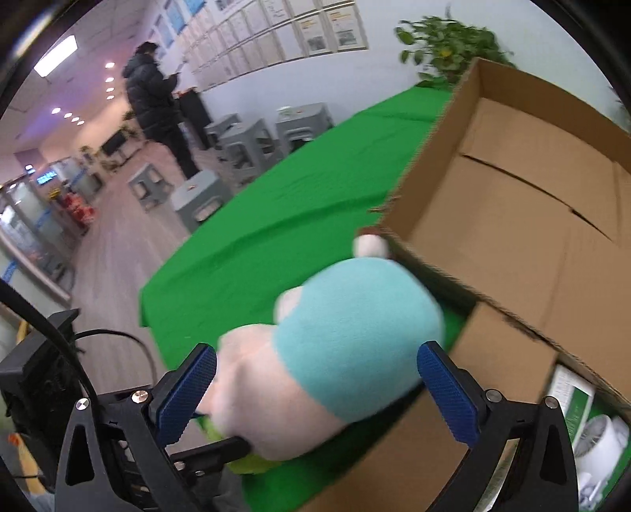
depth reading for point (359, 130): 45 centimeters.
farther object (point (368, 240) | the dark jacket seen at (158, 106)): The dark jacket seen at (158, 106).
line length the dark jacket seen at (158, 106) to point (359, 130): 173 centimeters.
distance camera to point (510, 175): 19 centimeters.
